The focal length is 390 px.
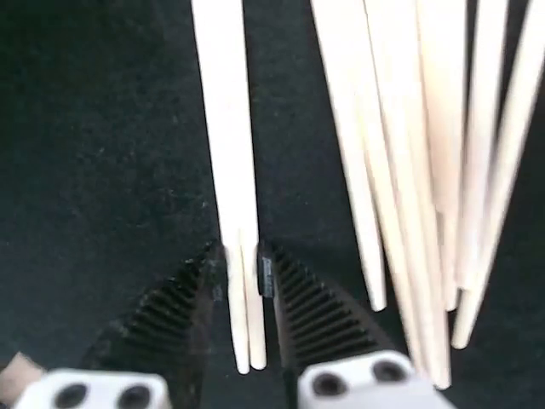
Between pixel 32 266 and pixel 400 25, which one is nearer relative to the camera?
pixel 400 25

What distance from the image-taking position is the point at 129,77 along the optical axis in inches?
3.81

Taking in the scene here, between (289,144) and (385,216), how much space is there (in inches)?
1.36

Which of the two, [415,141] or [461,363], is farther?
[461,363]

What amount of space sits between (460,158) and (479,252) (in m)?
0.03

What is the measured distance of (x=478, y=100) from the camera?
9.8 cm

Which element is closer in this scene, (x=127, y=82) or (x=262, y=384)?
(x=127, y=82)

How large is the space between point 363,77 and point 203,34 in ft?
0.13

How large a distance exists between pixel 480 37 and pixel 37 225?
0.13m

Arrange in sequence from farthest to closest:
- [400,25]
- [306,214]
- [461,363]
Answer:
1. [461,363]
2. [306,214]
3. [400,25]

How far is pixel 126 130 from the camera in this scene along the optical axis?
10.3 centimetres

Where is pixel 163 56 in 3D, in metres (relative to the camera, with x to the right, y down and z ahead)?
(-0.025, -0.035, 0.094)

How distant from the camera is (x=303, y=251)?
0.12 meters

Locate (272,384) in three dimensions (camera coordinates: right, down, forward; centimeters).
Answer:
(0.2, 7.1, 14.8)

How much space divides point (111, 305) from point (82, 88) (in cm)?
7.1

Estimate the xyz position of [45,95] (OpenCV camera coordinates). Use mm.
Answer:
(-56, -26, 99)

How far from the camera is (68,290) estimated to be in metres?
0.13

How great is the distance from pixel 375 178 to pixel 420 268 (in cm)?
3.4

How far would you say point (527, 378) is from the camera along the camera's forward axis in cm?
15.0

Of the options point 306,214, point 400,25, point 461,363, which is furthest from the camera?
point 461,363

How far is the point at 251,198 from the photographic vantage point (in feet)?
0.36

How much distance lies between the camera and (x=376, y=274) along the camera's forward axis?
12.1 centimetres

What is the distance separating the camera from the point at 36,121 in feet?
0.33
